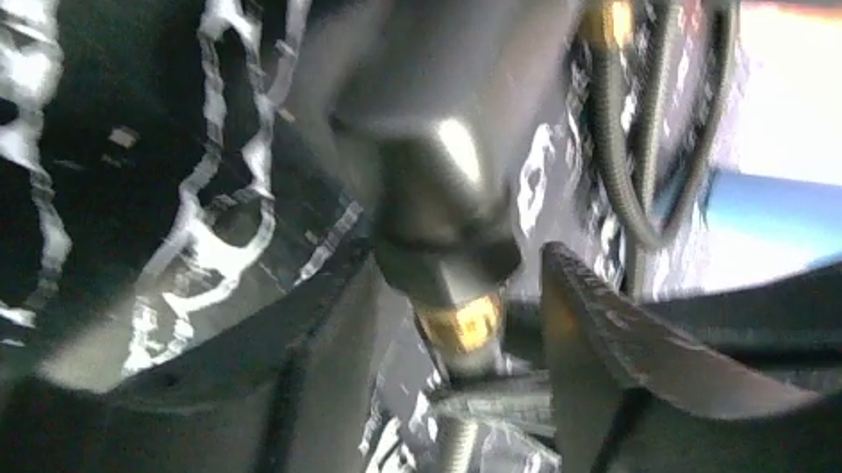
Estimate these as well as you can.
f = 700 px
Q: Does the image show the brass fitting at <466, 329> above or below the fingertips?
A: Below
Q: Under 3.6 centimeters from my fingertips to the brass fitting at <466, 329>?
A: Yes
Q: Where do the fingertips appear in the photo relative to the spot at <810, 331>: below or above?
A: Above
